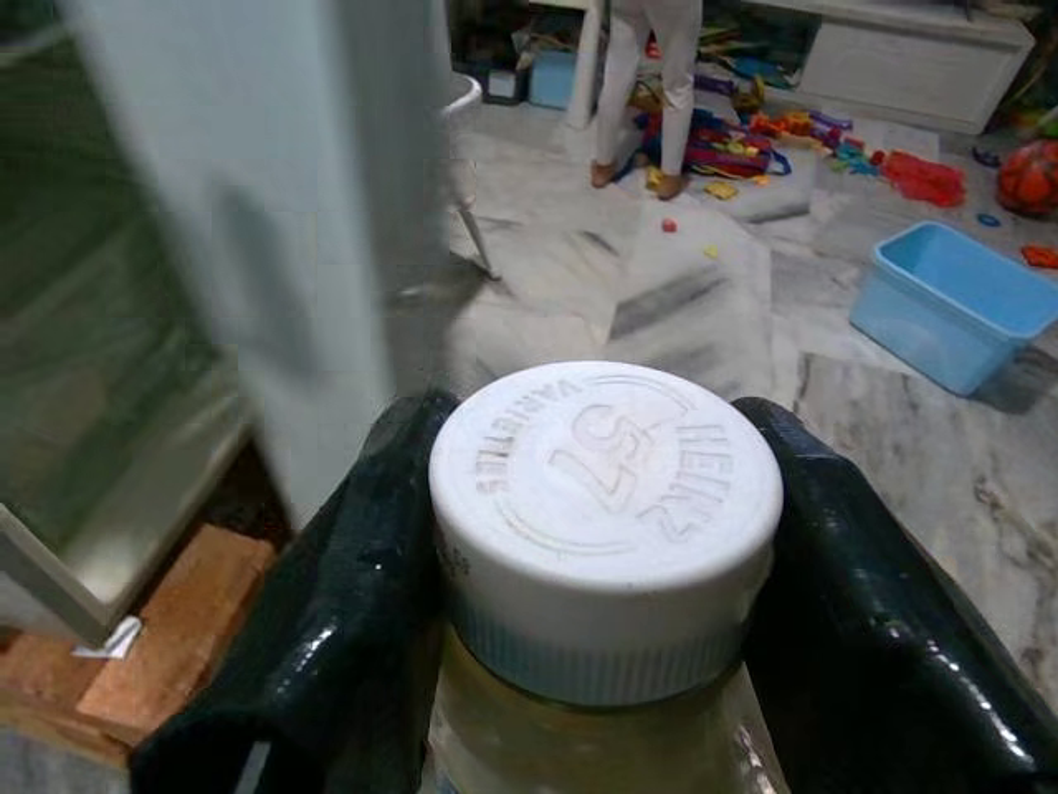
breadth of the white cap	3.2 centimeters.
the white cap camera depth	6.5 centimeters.
